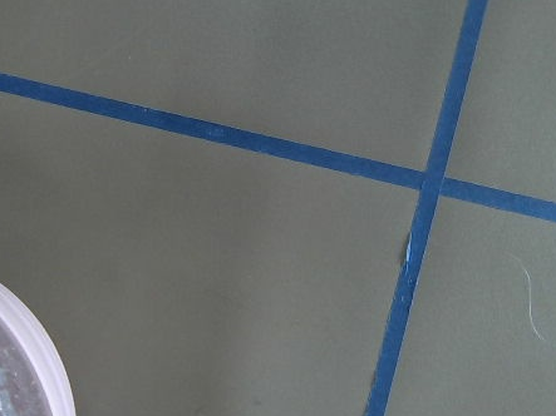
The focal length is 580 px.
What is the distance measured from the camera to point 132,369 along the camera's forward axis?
1.050 ft

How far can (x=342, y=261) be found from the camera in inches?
12.66

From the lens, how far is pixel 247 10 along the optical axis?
1.043 ft

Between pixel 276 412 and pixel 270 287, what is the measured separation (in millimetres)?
69

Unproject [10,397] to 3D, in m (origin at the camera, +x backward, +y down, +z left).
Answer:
(-0.281, 0.095, 0.133)

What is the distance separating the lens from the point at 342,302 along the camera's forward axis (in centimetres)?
32.2

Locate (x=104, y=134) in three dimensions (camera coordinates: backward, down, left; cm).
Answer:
(-31.8, -4.1, 9.7)

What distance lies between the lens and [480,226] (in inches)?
12.71

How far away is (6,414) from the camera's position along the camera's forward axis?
280mm

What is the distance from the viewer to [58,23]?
316 mm

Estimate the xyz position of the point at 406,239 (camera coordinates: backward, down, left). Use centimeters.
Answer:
(-32.2, 1.7, -6.9)

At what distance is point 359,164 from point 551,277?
0.12m

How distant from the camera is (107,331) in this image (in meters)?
0.32

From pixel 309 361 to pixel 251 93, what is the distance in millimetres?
151

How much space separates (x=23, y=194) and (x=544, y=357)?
29.9 centimetres

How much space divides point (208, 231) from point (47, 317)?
4.08 inches

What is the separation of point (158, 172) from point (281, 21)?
4.22 inches

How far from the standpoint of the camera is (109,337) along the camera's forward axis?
319 mm
